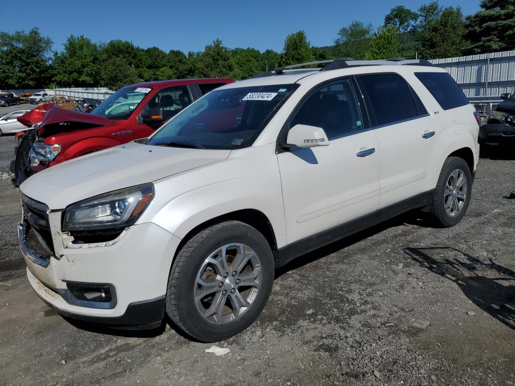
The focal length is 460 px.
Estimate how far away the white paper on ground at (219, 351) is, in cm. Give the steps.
Edge pixels: (206, 349), (228, 353)
Real size ≈ 15.3 cm
Size in pixels = √((228 - 206)² + (353 - 349)²) = 22 px
Depth = focal length × real size / size in pixels = 460 × 15.3 / 22 = 319.9 cm
